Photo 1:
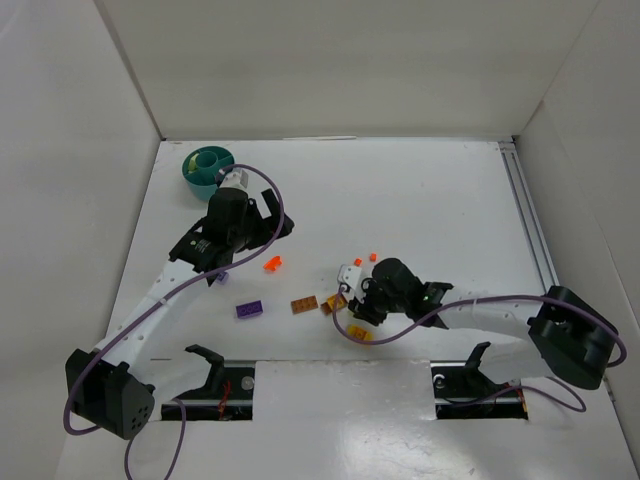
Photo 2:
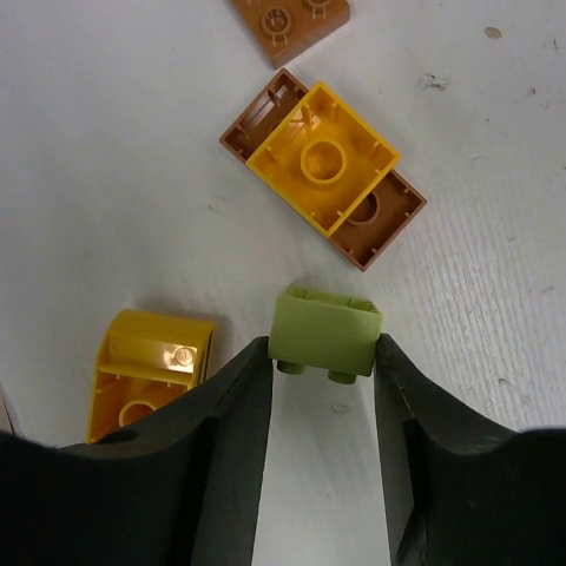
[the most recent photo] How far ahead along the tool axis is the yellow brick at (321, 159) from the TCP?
35 mm

